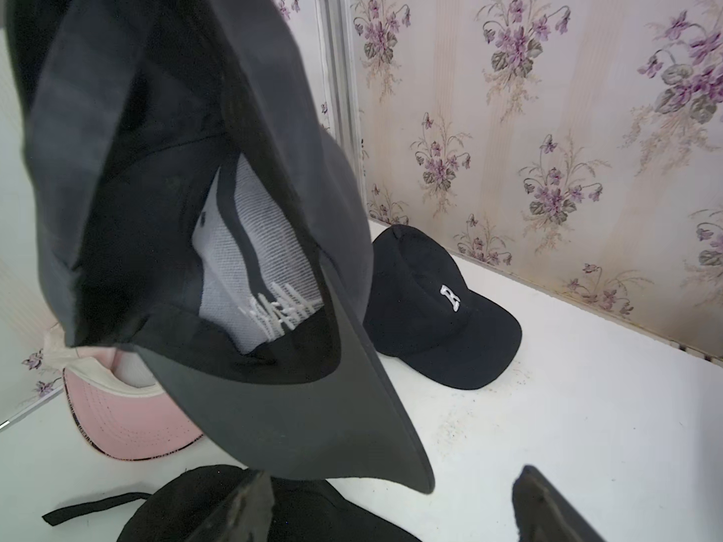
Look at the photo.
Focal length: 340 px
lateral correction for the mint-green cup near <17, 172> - Can't see any mint-green cup.
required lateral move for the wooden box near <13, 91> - Not visible.
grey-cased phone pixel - Not in this picture.
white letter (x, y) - <453, 300>
